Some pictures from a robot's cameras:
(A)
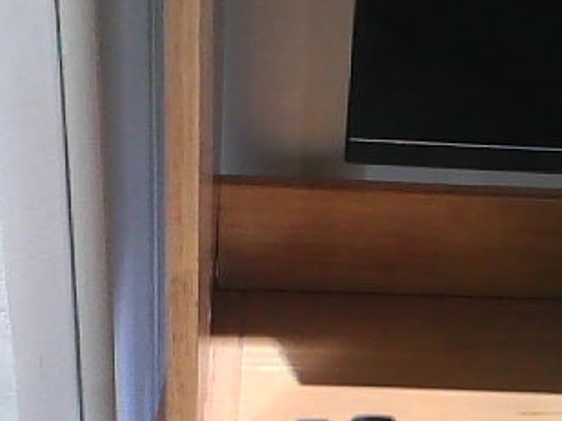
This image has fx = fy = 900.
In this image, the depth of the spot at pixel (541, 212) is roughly 62 cm.
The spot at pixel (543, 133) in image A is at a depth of 45 cm.
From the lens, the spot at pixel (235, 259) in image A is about 64 cm away.
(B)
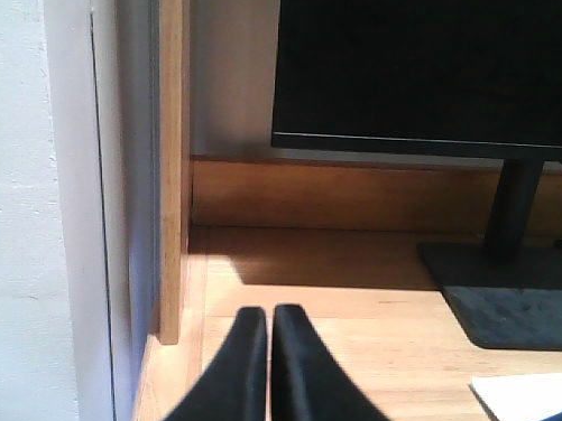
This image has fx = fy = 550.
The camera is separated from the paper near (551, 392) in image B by 43 cm.
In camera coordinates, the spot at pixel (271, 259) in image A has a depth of 64 cm.
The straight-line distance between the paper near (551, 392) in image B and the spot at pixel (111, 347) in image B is 39 cm.
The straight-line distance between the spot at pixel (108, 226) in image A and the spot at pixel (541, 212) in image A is 30 cm.
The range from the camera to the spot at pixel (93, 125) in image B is 46 cm.
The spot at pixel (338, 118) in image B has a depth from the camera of 45 cm.
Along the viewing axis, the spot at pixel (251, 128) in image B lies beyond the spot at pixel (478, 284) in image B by 9 cm.
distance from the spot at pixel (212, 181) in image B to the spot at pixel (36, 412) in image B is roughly 29 cm
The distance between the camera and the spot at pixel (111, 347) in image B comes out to 54 cm.
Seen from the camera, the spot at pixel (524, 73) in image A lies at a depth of 45 cm.
